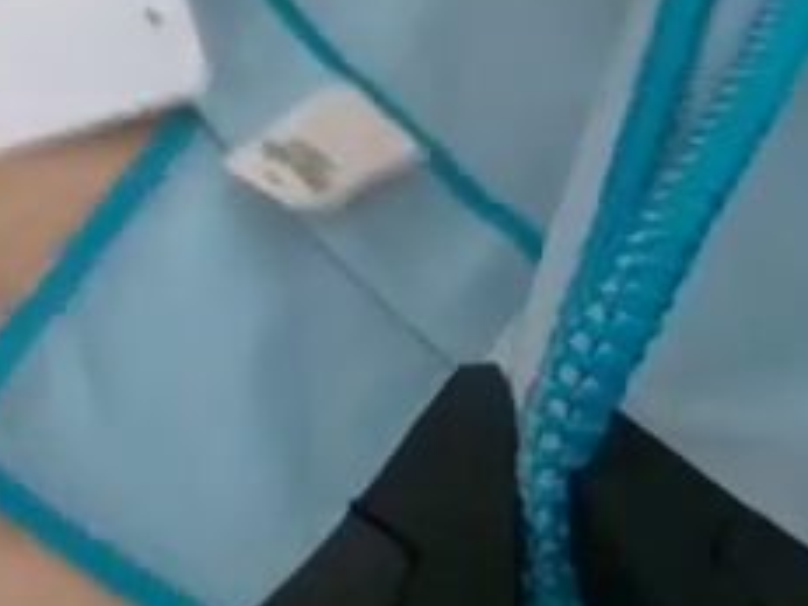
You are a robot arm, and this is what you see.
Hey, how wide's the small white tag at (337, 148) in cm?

3.0

